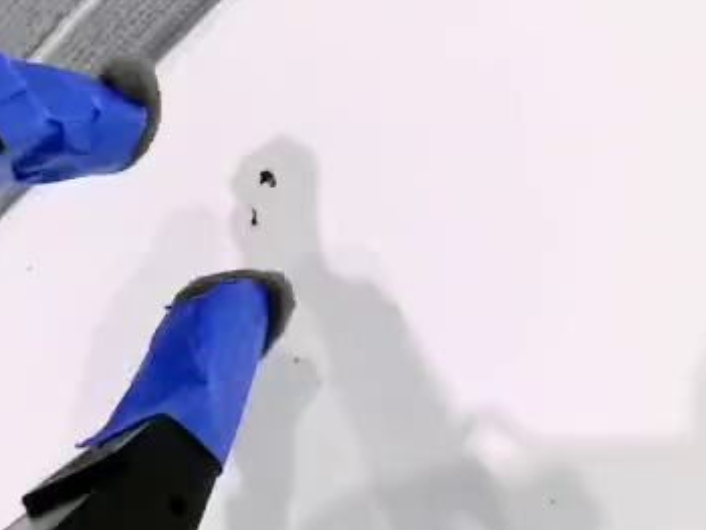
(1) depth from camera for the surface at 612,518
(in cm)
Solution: Approximately 16.0 cm
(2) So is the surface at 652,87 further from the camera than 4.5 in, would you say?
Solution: Yep
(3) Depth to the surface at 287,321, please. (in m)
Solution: Approximately 0.181 m
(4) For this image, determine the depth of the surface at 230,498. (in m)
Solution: Approximately 0.196 m
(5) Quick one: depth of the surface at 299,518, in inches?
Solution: Approximately 7.5 in
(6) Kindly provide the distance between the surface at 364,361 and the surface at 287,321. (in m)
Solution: Approximately 0.017 m
